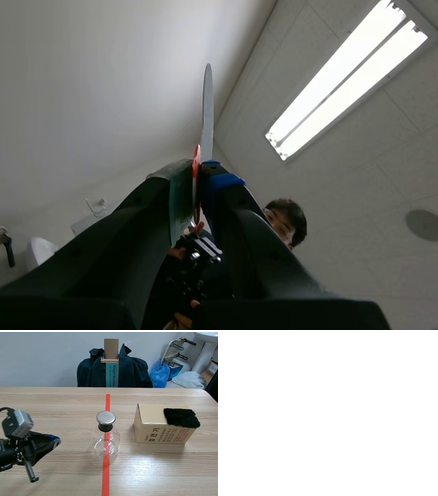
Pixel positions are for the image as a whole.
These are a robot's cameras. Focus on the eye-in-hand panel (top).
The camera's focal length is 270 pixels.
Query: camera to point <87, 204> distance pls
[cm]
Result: ~218.3 centimetres
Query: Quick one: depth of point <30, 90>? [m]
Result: ~1.115 metres
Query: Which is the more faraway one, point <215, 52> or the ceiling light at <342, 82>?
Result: Point <215, 52>
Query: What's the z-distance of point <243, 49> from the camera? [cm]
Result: ~171.9 centimetres
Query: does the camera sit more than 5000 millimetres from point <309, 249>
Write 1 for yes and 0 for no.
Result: 0
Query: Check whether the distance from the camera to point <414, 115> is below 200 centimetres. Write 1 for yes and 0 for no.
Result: 1
